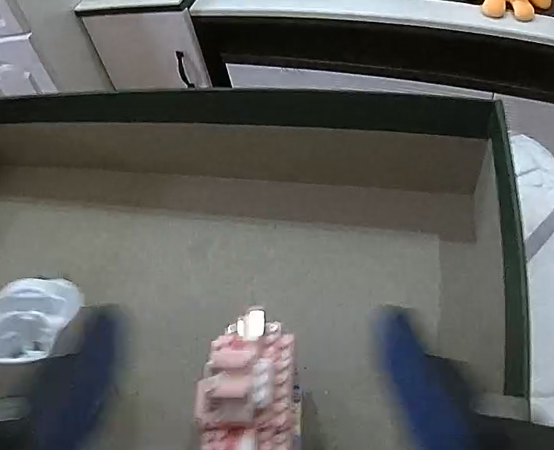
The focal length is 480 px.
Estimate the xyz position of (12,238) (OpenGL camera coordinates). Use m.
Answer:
(-0.141, -0.009, -0.229)

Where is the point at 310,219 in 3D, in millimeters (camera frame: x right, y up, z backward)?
(15, 2, -209)

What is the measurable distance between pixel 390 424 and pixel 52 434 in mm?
122

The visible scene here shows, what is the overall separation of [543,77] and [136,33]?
2.905 feet

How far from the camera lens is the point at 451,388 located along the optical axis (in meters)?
0.084

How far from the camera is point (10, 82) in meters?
1.028

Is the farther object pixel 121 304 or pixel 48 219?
pixel 48 219

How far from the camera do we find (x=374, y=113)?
18.1 cm

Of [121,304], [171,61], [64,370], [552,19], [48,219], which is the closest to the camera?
[64,370]

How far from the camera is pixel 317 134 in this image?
194 millimetres

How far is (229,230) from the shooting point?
0.213 metres

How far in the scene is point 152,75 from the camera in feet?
3.649

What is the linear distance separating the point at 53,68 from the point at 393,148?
102.2cm

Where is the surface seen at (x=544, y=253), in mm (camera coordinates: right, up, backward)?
(114, -14, -182)

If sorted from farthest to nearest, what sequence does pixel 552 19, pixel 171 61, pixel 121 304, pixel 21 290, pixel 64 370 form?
pixel 171 61
pixel 552 19
pixel 121 304
pixel 21 290
pixel 64 370

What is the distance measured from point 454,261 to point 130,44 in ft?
3.428

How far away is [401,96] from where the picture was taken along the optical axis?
0.568 feet

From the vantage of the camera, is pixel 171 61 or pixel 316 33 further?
pixel 171 61

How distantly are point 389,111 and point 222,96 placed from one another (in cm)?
6.8

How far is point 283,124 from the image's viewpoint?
0.638 ft

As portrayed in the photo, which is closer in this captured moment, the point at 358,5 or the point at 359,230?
the point at 359,230

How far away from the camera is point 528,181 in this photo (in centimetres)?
20.5

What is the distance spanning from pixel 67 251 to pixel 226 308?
0.089 metres
